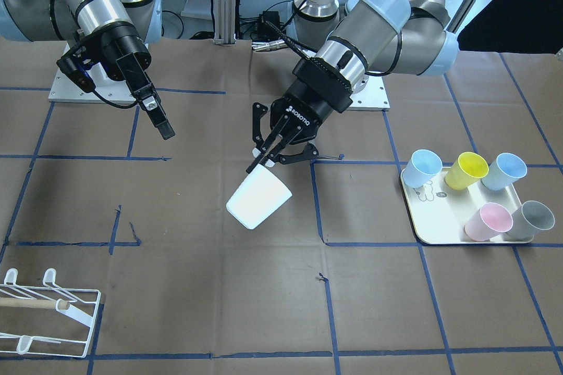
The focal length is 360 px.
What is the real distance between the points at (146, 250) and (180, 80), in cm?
54.3
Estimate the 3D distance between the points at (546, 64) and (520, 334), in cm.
95.4
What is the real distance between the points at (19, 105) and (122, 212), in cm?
48.1
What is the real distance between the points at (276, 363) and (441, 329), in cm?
36.6
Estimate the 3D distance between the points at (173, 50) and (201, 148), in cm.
39.8
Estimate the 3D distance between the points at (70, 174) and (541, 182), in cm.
125.6
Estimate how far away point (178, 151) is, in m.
0.981
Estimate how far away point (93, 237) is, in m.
0.846
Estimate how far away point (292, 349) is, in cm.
74.7
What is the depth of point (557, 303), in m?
0.826
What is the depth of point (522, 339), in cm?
77.9
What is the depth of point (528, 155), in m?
1.028
